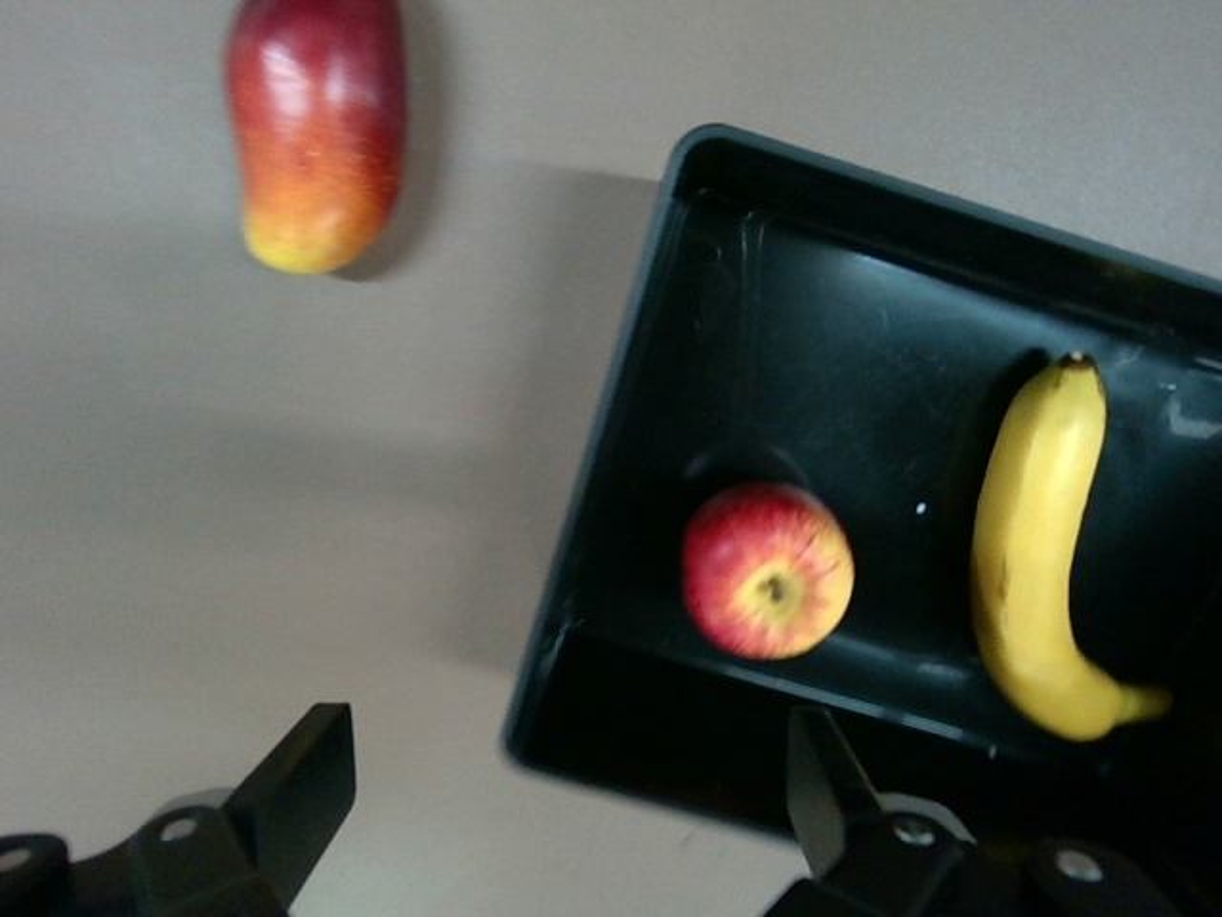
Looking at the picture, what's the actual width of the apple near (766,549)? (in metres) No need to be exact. 0.07 m
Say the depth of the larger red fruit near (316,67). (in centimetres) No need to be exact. 26 cm
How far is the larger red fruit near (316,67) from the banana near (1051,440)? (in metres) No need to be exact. 0.32 m
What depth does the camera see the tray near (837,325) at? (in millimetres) 331 mm
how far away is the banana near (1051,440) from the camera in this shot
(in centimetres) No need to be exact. 30 cm
